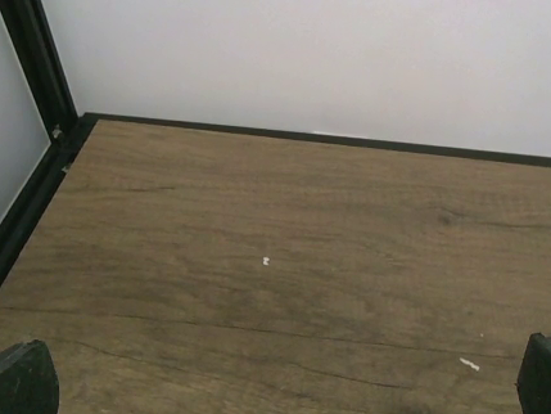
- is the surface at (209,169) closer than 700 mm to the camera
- yep
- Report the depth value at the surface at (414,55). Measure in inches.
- 19.5 in
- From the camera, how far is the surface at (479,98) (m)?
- 0.520 m
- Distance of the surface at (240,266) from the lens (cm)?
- 44.0 cm
